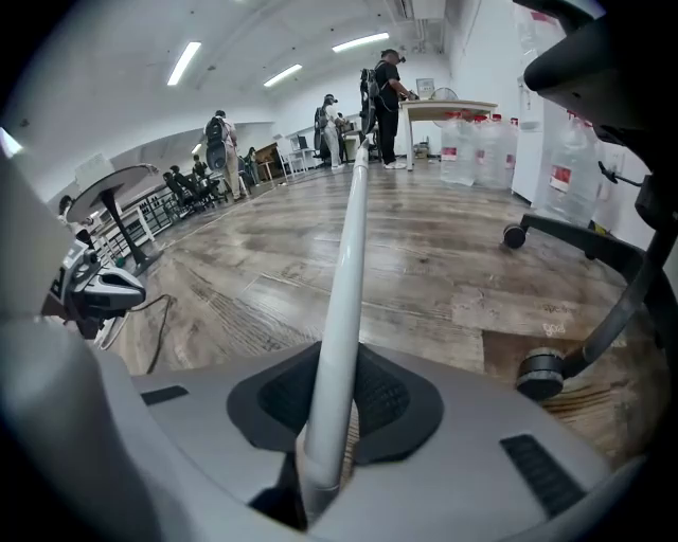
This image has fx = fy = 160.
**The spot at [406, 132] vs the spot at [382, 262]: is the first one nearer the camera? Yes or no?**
no

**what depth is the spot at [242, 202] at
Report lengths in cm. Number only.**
186

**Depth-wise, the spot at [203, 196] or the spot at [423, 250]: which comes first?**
spot at [423, 250]

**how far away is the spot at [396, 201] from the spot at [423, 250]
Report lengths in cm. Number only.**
44

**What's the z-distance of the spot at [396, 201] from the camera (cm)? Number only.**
71

